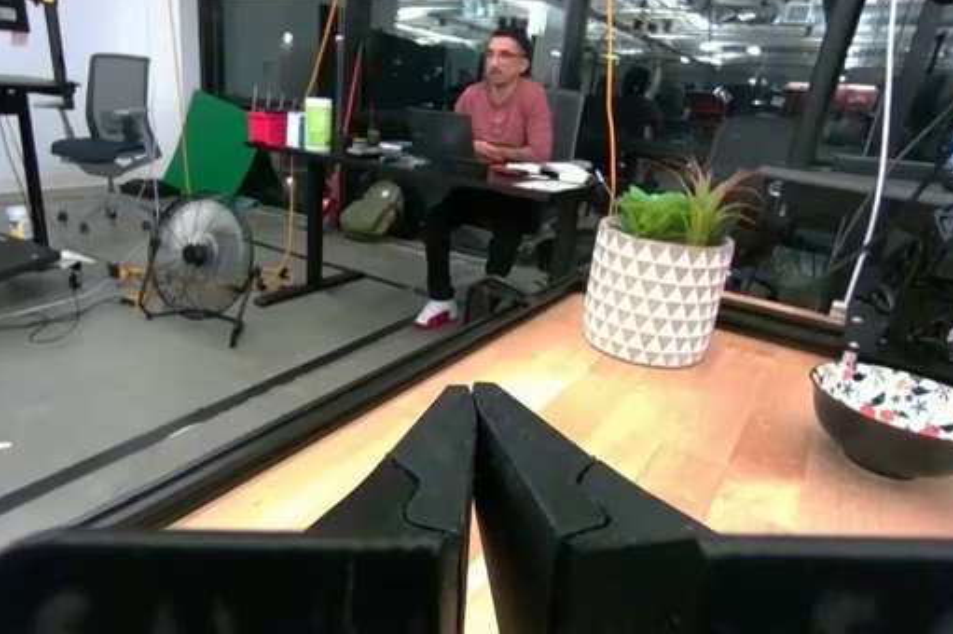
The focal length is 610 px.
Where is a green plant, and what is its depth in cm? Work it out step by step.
Position in the image: (692, 215)
Opposite edges: (621, 194), (746, 212)
Size in the image = sqrt((746 - 621)**2 + (212 - 194)**2) = 126 px
Physical size ~ 12.1 cm
Distance from the camera = focal length * physical size / size in the image = 610 * 12.1 / 126 = 58.6 cm
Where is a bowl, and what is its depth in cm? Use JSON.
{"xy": [903, 403], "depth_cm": 48.4}
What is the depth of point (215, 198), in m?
2.493
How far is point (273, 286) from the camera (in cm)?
309.7
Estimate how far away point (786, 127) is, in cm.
262.9
